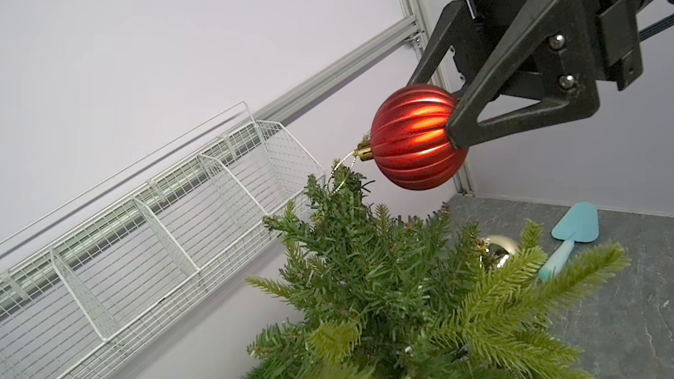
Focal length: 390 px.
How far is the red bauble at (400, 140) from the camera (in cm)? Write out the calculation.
Physical span ≈ 4.0 cm
Opposite edges: (371, 147), (446, 131)
Span in pixels = √((446 - 371)² + (147 - 131)²) = 77 px
Distance = focal length · physical span / span in pixels = 390 · 4.0 / 77 = 20.3 cm
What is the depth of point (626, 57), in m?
0.185
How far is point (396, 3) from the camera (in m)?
0.822
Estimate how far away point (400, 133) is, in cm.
19.6
